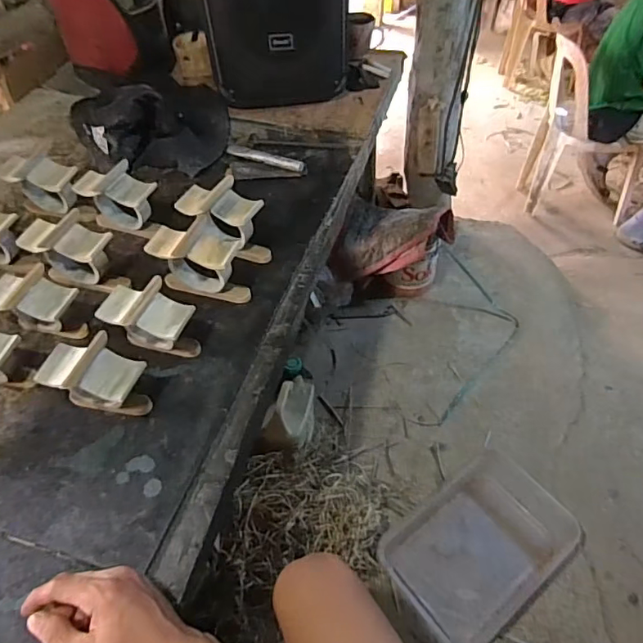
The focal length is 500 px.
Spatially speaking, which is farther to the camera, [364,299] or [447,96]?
[364,299]

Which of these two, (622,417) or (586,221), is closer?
(622,417)

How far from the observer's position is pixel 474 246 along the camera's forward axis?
1646 millimetres

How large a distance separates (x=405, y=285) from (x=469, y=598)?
0.824m

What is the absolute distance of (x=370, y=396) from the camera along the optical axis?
130.9 cm

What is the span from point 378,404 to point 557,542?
0.498 metres

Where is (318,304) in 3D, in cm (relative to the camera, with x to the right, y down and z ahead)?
(-0.6, -4.7, 138.1)

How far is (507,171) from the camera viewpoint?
2.578 metres

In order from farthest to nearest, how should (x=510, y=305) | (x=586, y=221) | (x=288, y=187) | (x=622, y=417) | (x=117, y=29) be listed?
(x=586, y=221) → (x=510, y=305) → (x=622, y=417) → (x=117, y=29) → (x=288, y=187)

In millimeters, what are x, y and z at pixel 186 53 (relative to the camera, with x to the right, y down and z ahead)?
(-289, -575, 1084)

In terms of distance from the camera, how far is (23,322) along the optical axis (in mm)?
704

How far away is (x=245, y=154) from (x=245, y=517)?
2.189ft

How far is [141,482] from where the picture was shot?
21.93 inches

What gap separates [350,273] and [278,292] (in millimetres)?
677

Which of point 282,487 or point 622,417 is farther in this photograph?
point 622,417

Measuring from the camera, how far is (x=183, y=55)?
1.083 m

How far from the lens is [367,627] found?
22.19 inches

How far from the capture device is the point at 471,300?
149.0cm

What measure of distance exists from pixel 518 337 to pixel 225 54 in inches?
39.85

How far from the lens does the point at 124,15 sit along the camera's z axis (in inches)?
40.52

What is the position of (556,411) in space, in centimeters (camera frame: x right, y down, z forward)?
(58.2, 22.3, 122.3)

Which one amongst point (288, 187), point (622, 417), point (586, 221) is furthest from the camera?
point (586, 221)

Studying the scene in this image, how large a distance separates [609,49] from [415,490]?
1.810m
